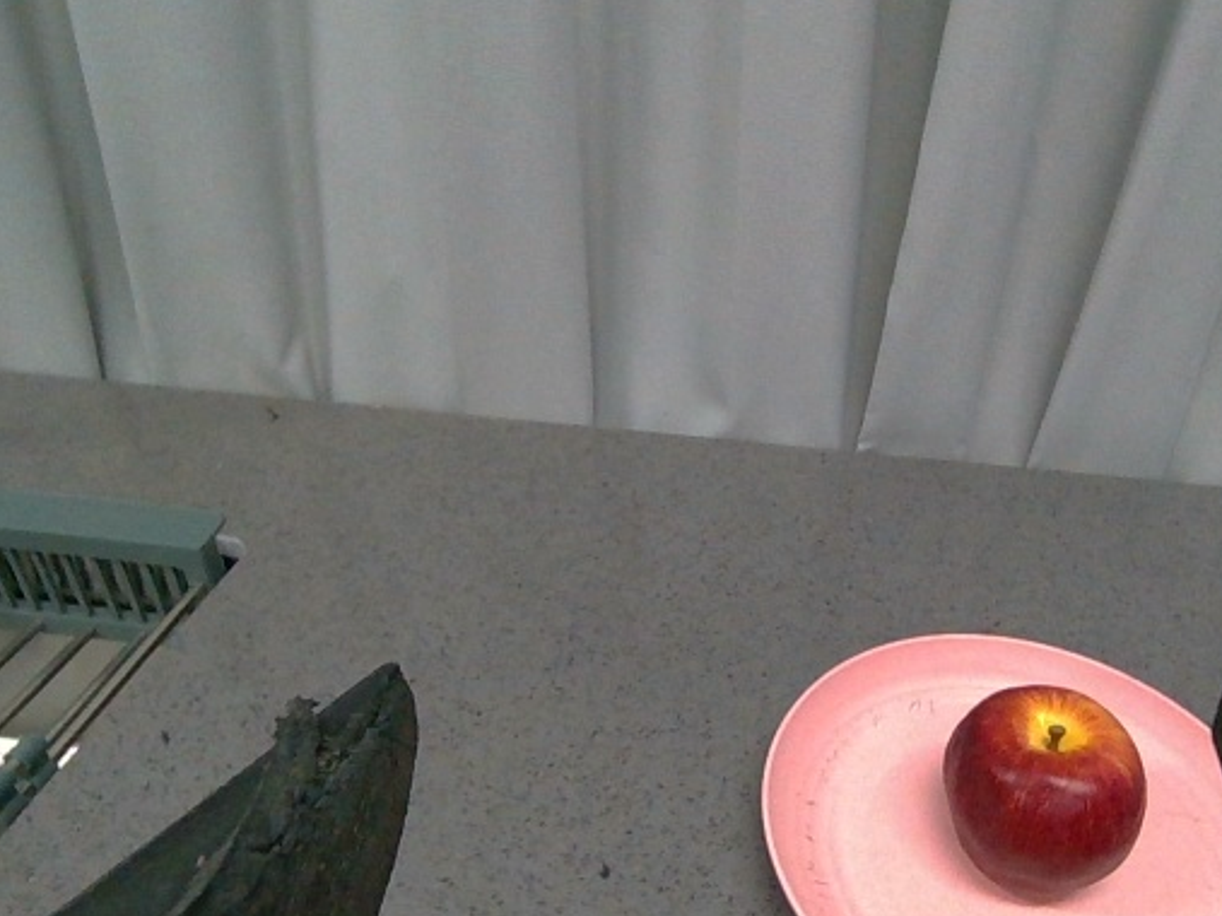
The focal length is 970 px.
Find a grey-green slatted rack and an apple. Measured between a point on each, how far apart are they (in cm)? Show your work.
Grey-green slatted rack: pixel (68, 584), depth ≈ 61.0 cm
Apple: pixel (1042, 770), depth ≈ 36.7 cm
Difference in the image plane ≈ 54.2 cm
Depth difference = 61.0 − 36.7 = 24.3 cm
Total distance = √(difference in the image plane² + depth difference²) = √(54.2² + 24.3²) = 59.4 cm
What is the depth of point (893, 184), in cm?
62.7
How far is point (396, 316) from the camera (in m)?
0.71
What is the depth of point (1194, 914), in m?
0.40
